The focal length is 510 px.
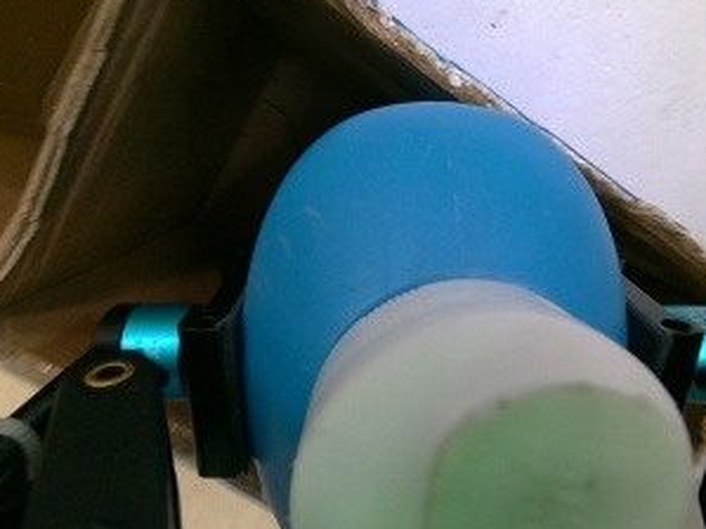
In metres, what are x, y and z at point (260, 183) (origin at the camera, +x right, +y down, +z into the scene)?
(-0.046, -0.041, 0.259)

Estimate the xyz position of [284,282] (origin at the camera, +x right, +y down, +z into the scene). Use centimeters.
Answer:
(-1.1, 0.3, 8.4)

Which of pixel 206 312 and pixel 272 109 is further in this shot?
pixel 272 109

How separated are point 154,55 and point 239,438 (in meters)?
0.089

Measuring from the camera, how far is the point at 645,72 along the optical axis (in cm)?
24.4

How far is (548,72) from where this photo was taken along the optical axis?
0.807ft

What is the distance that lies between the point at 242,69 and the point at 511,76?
131 mm

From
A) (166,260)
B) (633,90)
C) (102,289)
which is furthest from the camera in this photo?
(633,90)

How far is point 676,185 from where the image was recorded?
0.254m

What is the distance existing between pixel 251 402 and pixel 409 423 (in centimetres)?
4.2

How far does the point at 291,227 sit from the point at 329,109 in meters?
0.177

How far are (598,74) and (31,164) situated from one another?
25.6 centimetres

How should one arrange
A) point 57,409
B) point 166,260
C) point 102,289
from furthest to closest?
1. point 166,260
2. point 102,289
3. point 57,409

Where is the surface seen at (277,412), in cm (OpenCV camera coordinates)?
(-1.2, 2.4, 8.2)

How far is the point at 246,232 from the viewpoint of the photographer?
0.264m

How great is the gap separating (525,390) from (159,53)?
4.46 inches

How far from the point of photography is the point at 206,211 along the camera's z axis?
25.8 centimetres

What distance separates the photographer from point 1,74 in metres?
0.220

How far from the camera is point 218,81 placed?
0.176 m

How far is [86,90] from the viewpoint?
99mm

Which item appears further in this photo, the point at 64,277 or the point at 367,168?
the point at 64,277

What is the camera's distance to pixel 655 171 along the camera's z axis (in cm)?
25.3

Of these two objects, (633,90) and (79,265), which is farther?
(633,90)
